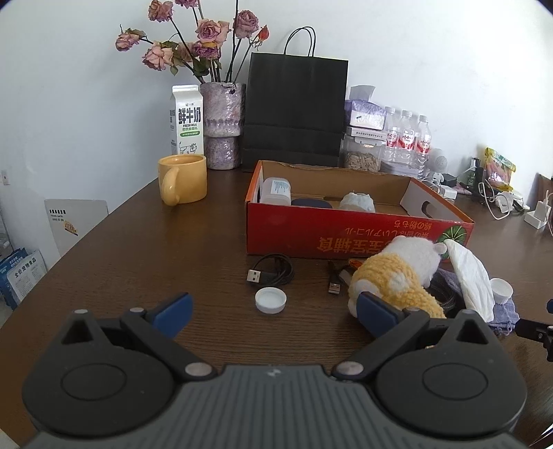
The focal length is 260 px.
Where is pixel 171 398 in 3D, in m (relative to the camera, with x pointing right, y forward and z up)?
(-0.024, 0.046, -0.038)

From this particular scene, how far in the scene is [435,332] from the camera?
0.077 m

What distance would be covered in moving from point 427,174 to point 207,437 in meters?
0.897

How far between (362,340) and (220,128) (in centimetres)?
58.8

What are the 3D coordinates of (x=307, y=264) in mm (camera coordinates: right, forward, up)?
(39, 311, -41)

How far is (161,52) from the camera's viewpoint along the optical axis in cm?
43.2

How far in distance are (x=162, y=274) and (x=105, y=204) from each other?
0.798 m

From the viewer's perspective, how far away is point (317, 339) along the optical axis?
21.1cm

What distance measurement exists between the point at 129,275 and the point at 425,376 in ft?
0.985

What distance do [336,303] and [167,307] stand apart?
0.622 ft

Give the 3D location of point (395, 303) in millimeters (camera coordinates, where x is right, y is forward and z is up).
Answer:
(98, 188, -58)

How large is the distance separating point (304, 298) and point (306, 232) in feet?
0.264

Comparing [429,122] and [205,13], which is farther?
[429,122]

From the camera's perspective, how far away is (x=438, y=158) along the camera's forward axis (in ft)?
2.245

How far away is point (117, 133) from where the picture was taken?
0.729 metres

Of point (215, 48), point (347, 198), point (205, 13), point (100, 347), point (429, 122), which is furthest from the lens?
point (429, 122)

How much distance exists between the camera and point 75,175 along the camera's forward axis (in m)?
0.797

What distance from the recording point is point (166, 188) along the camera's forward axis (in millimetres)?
391

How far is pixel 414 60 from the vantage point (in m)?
0.597

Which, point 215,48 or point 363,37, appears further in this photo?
point 363,37

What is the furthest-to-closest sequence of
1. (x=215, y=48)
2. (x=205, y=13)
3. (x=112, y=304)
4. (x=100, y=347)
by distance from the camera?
(x=205, y=13) → (x=215, y=48) → (x=112, y=304) → (x=100, y=347)

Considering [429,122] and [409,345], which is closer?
[409,345]

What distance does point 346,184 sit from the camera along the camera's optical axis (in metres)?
0.505
